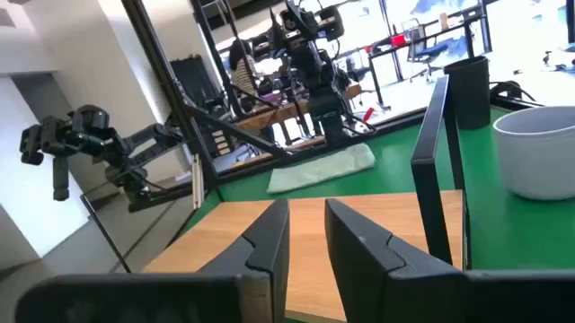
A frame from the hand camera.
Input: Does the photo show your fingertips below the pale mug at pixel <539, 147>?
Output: Yes.
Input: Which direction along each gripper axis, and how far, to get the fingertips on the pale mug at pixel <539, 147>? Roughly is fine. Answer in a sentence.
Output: Go 27 cm right, 4 cm down and 21 cm forward.
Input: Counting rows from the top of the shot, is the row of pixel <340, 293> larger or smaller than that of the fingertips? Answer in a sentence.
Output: The row number is larger for pixel <340, 293>.
